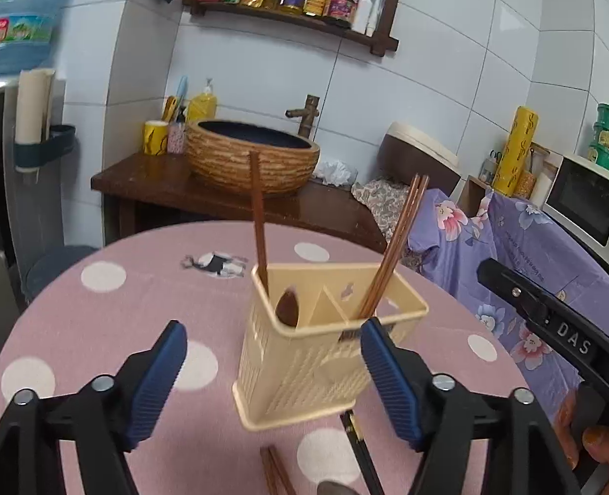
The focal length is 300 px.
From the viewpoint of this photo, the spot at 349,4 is 72.5 cm away.
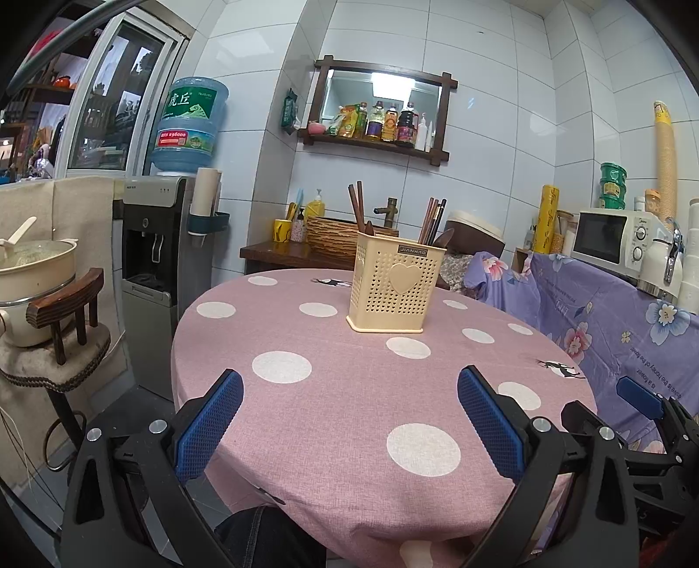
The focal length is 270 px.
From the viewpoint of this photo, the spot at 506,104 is 104.4 cm away.
